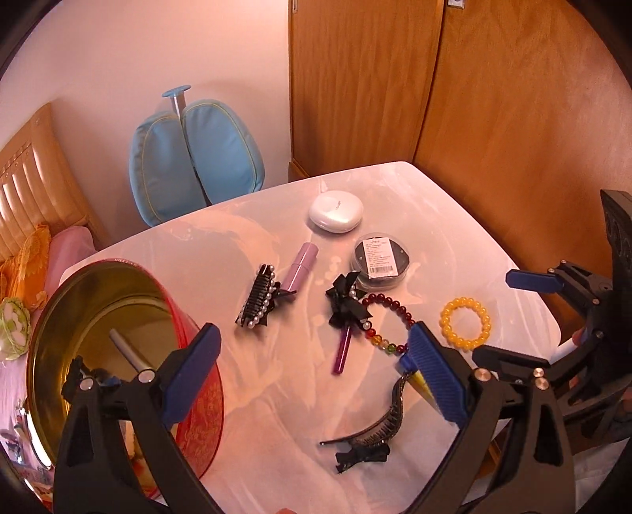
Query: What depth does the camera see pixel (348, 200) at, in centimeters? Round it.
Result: I'd say 35 centimeters.
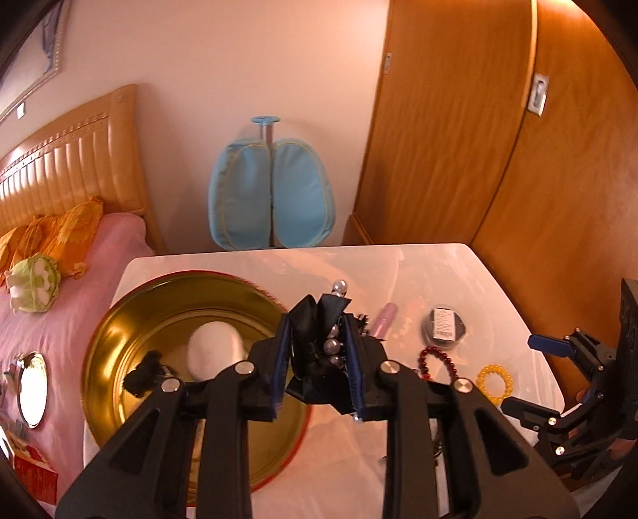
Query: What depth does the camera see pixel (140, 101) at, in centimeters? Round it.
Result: I'd say 67 centimeters.
